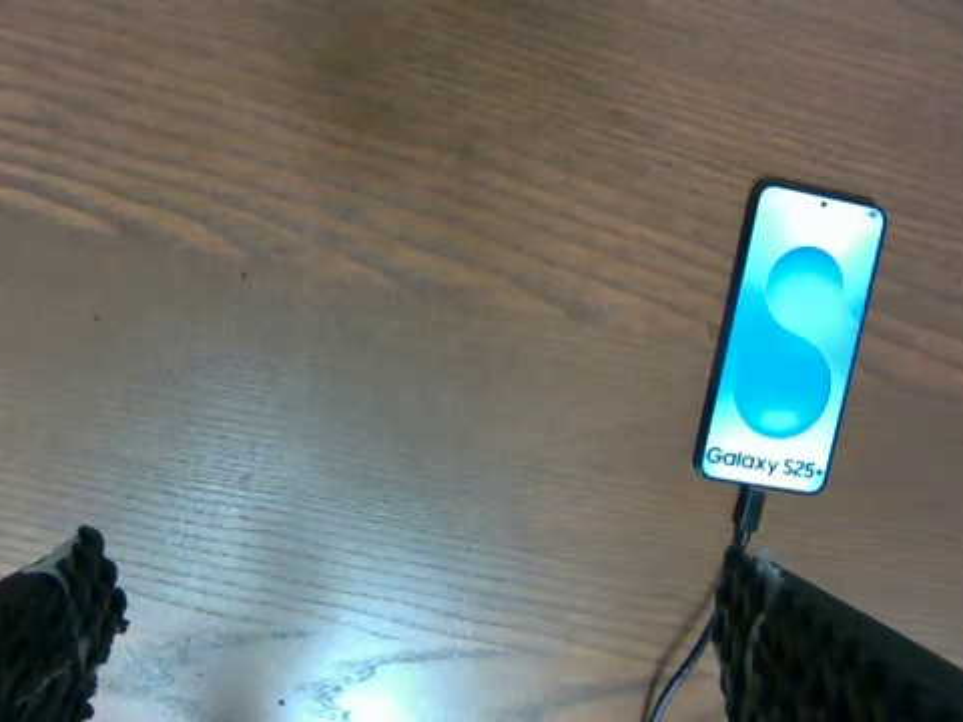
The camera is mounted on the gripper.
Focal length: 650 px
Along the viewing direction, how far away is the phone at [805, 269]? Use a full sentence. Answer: The camera sees the phone at [805, 269] at a depth of 33.7 cm.
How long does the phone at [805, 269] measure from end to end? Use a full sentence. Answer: Tip to tip, the phone at [805, 269] measures about 15.7 cm.
